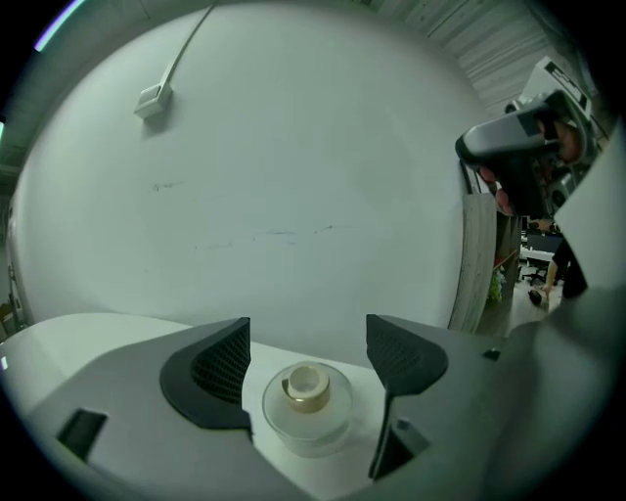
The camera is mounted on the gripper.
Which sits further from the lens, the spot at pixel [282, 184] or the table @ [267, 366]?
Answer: The spot at pixel [282, 184]
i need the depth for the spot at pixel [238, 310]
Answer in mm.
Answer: 290 millimeters
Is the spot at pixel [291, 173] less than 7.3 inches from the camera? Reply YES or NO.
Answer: NO
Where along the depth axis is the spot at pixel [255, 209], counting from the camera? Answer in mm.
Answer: 274 millimeters
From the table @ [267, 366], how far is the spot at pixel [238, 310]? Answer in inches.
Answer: 5.4 inches
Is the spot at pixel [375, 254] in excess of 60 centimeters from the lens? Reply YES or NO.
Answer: NO
